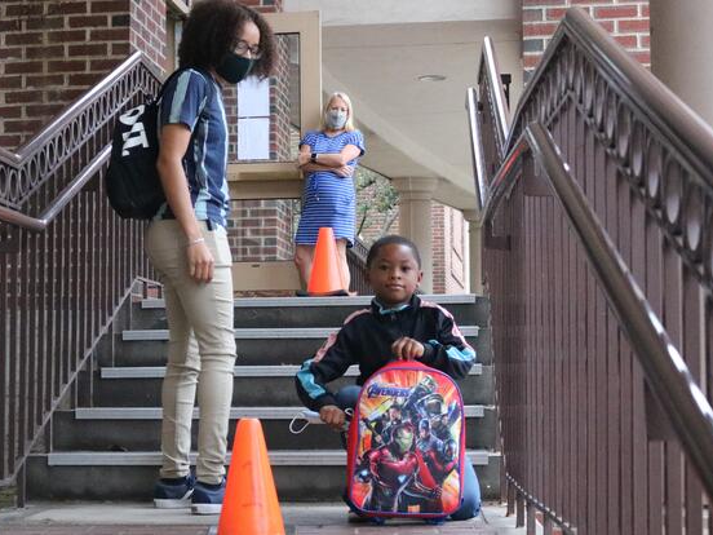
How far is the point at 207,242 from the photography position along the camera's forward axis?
13.8 feet

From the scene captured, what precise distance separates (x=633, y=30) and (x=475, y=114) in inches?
57.2

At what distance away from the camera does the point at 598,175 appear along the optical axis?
2.72m

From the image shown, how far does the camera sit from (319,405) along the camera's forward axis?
12.7ft

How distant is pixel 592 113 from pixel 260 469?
1.49 meters

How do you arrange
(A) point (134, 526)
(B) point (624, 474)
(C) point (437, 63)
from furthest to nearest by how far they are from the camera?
(C) point (437, 63), (A) point (134, 526), (B) point (624, 474)

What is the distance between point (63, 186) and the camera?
5.14 m

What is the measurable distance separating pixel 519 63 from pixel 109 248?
22.3 ft

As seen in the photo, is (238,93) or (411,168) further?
(411,168)

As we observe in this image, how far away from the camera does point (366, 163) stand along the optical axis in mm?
18344

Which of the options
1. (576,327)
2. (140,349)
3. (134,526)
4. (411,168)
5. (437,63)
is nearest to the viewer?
(576,327)

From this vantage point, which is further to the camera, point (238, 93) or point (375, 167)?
point (375, 167)

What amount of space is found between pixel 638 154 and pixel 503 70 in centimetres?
1008

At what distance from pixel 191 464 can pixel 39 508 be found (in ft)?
1.95

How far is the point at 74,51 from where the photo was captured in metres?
6.69

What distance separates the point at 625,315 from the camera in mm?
2075

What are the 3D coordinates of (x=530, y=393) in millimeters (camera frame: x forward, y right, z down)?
(3577, 514, 373)

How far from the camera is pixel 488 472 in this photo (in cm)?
457

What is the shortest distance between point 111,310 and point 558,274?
308 centimetres

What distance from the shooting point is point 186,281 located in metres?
4.14

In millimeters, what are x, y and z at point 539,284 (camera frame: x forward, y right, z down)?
(3497, 529, 50)

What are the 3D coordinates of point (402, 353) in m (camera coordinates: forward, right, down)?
(3.78, 0.14, 0.27)

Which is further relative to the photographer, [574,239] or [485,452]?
[485,452]
